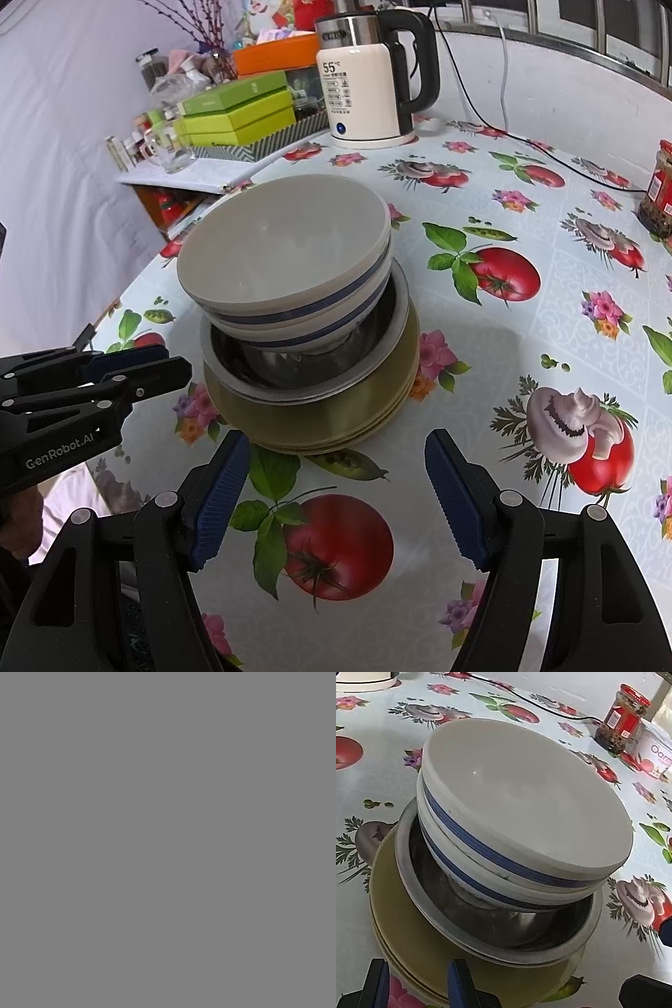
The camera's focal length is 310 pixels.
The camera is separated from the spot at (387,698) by 394 millimeters.
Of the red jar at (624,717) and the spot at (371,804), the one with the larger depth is the red jar at (624,717).
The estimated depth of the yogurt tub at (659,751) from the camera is 551 millimeters.
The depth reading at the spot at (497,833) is 104 millimeters.
